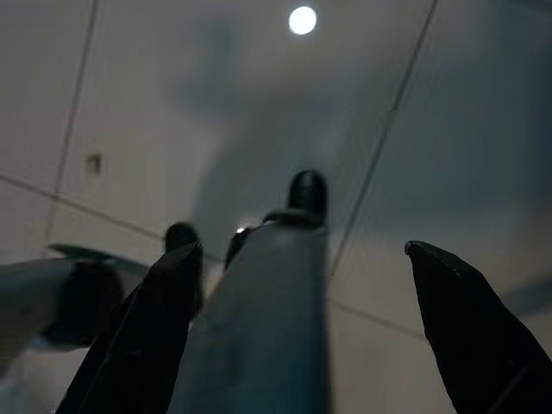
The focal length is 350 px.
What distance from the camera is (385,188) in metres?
0.575

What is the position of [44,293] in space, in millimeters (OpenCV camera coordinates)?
(-202, 79, 302)

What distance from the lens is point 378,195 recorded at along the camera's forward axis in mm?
578

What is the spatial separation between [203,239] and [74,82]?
38.4 cm

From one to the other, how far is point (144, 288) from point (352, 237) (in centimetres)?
53.4

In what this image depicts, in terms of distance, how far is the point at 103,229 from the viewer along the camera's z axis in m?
0.693

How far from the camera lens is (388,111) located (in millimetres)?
560

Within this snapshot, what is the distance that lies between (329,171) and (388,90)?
6.25 inches

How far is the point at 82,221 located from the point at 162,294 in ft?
2.355

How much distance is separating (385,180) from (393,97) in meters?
0.132

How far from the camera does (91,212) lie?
69.3 cm

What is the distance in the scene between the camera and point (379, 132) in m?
0.568

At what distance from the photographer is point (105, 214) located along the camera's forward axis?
68.7 cm

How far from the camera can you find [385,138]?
0.567 m

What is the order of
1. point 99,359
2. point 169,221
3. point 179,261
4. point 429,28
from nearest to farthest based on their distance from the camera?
point 99,359
point 179,261
point 429,28
point 169,221

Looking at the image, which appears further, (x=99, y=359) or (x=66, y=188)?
(x=66, y=188)

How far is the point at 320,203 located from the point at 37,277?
1.350ft

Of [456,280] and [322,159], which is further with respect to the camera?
[322,159]

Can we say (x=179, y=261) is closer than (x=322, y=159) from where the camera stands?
Yes

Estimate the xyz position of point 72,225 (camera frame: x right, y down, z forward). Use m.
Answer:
(-0.414, 0.046, 0.705)

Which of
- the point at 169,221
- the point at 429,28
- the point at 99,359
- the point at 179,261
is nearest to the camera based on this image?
the point at 99,359

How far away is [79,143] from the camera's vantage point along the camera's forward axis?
67.7 cm

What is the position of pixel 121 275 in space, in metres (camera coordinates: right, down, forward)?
(-0.174, 0.081, 0.390)
